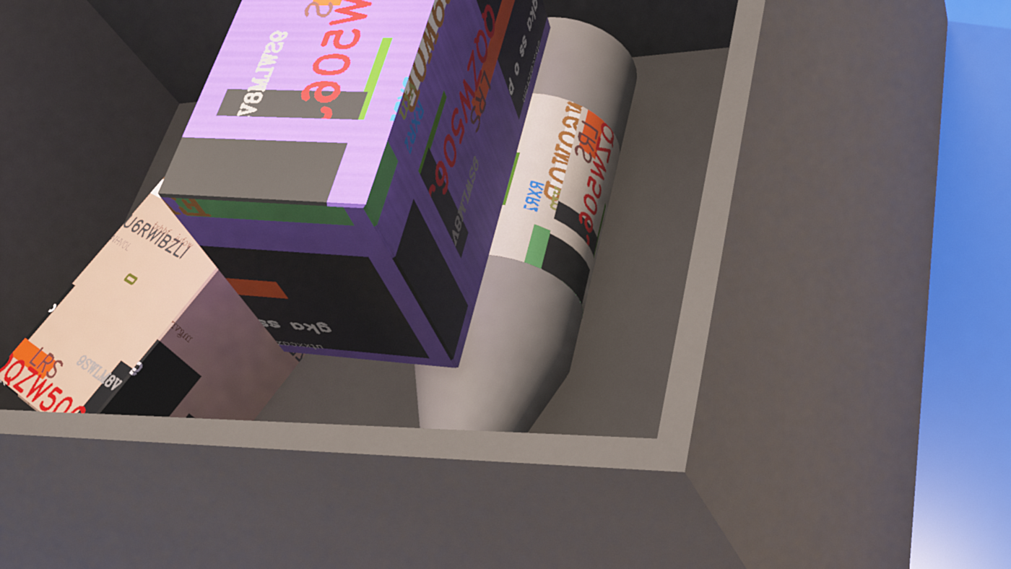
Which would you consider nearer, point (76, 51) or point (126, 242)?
point (126, 242)

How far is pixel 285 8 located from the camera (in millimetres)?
385

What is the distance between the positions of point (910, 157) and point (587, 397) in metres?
0.145

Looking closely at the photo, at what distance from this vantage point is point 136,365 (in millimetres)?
462

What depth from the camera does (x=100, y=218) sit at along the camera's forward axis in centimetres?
61.1

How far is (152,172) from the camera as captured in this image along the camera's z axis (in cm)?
64.0

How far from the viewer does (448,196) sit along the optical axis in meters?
0.393

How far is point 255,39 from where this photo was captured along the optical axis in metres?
0.381

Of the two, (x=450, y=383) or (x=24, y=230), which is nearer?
(x=450, y=383)

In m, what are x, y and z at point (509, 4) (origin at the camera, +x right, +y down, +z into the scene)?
(0.001, -0.100, 0.438)

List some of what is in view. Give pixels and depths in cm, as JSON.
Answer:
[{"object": "box", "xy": [359, 166], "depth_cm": 34.3}]

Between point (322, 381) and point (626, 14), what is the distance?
0.668 feet

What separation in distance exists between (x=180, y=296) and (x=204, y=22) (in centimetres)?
18.3

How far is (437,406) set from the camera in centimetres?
42.2

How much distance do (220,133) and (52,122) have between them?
0.851 ft

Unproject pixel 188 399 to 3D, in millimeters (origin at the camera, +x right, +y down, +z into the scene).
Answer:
(-126, 46, 486)

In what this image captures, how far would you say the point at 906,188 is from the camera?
1.268ft

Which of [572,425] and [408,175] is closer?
[408,175]
